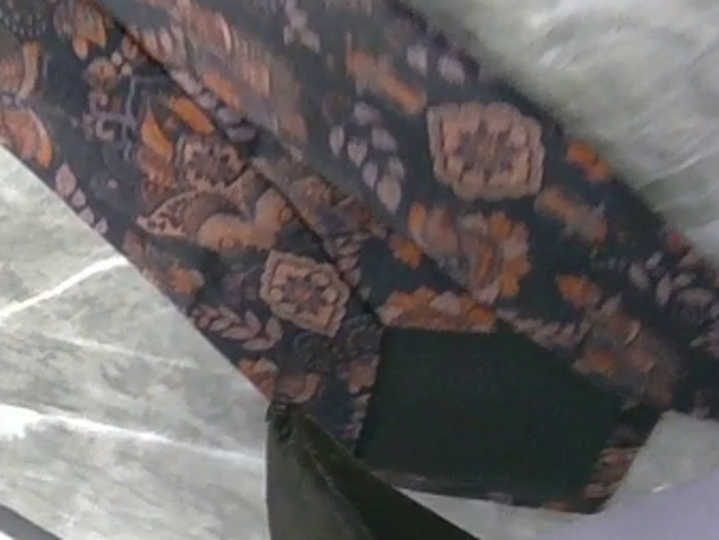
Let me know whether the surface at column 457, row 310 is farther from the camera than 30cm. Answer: No
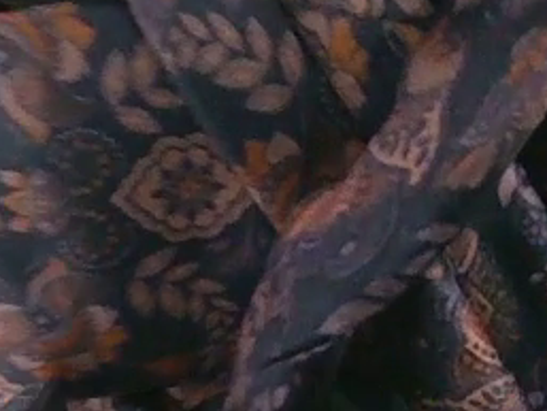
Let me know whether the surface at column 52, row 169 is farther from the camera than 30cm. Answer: No
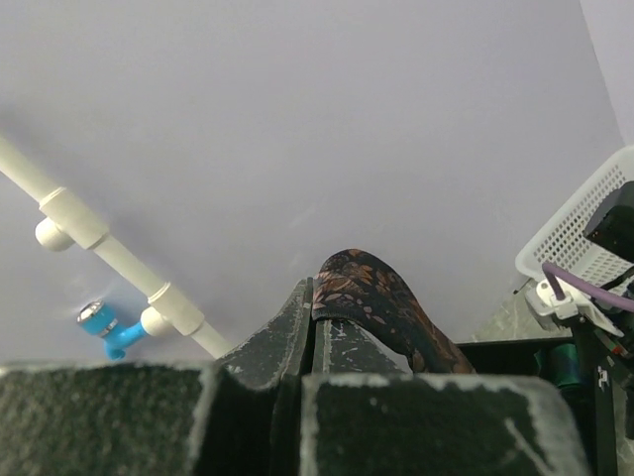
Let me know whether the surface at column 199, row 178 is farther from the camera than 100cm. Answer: No
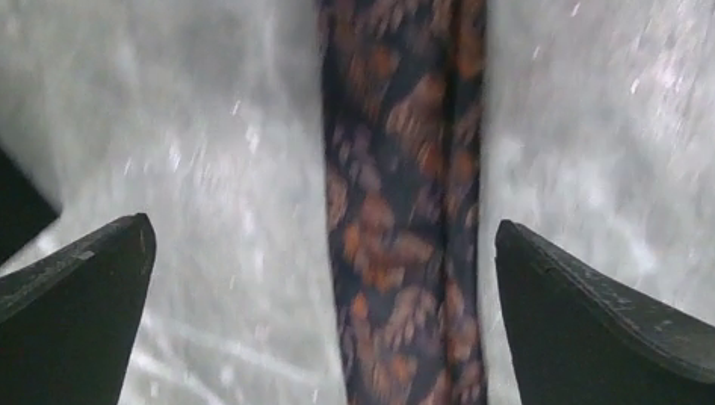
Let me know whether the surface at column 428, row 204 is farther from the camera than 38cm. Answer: No
